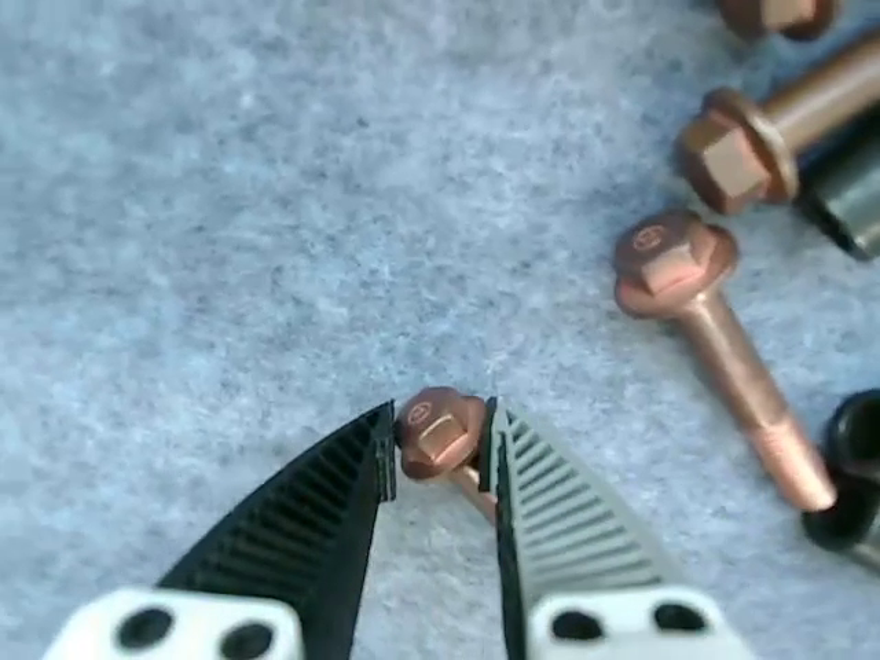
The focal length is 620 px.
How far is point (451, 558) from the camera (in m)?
0.146
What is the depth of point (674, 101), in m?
0.099
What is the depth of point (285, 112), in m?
0.101
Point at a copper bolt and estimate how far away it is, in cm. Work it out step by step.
Location: (442, 432)
Opposite edges: (402, 461), (475, 454)
Size in the image = sqrt((475 - 402)**2 + (461 - 454)**2) = 73 px
Real size ~ 1.4 cm
Depth = focal length * real size / size in the image = 620 * 1.4 / 73 = 11.9 cm
